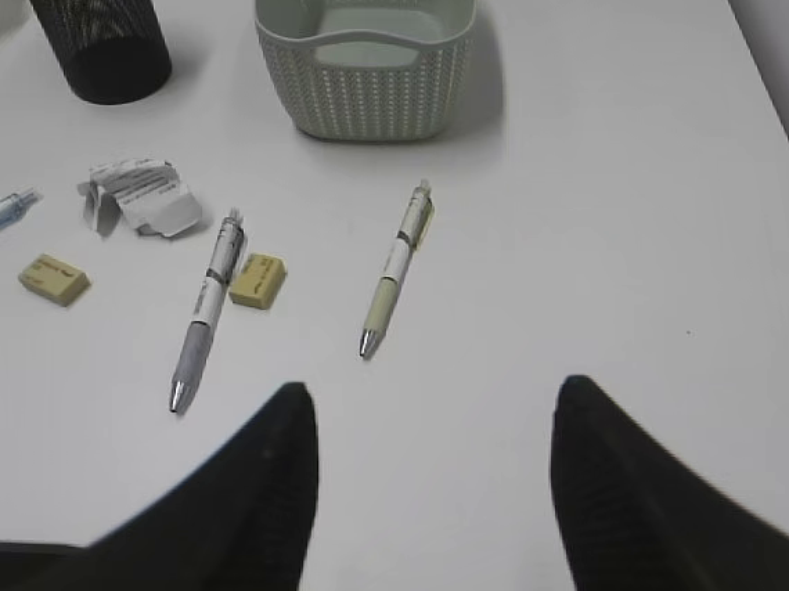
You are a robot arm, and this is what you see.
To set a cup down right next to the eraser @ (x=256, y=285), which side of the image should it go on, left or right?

left

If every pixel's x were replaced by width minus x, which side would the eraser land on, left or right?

right

